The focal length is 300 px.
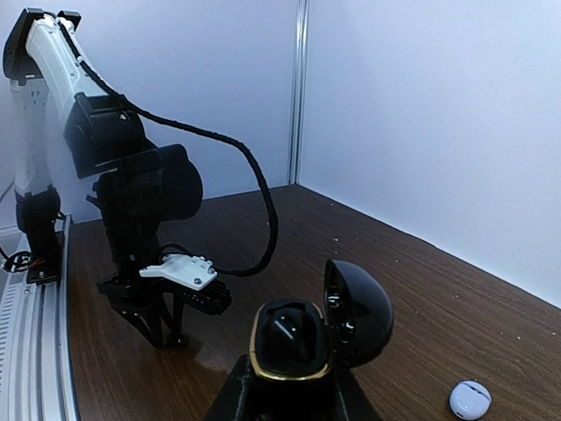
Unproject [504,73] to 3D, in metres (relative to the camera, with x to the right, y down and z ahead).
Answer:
(0.438, -0.269, 0.436)

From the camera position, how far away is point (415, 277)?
49.8cm

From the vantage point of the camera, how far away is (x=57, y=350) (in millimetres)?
272

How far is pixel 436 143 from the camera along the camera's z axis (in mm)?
599

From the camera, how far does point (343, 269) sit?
0.095 meters

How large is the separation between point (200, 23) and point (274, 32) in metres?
0.248

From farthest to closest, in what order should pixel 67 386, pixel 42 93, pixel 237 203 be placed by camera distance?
pixel 237 203
pixel 42 93
pixel 67 386

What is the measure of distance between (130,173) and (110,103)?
0.288 ft

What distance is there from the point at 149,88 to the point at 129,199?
550mm

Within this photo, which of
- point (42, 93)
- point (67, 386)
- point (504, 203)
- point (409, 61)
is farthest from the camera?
point (409, 61)

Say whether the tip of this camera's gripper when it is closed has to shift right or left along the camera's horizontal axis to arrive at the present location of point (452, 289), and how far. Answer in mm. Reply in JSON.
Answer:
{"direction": "right", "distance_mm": 298}

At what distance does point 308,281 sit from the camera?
48.3cm

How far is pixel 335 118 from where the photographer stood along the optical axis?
844mm

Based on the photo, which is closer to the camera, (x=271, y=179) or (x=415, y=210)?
(x=415, y=210)

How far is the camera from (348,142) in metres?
0.817

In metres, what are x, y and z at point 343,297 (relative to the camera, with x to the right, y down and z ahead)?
(0.018, 0.027, 0.086)

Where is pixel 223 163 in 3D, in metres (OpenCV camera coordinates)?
(-0.183, -0.133, 0.865)

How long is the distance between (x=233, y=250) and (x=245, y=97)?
1.633ft

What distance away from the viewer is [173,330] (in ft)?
1.098

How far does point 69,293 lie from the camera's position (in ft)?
1.245

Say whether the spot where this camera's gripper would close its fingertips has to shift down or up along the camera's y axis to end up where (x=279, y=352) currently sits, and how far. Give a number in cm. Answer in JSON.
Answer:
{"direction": "up", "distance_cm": 1.8}

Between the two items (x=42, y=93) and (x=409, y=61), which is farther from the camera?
(x=409, y=61)

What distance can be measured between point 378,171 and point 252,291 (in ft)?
1.577

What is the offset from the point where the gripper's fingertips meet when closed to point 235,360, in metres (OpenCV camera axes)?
(-0.060, 0.124, 0.225)

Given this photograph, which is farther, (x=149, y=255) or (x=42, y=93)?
(x=42, y=93)

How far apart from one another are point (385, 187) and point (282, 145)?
396 millimetres

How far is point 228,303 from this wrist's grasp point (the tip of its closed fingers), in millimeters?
209
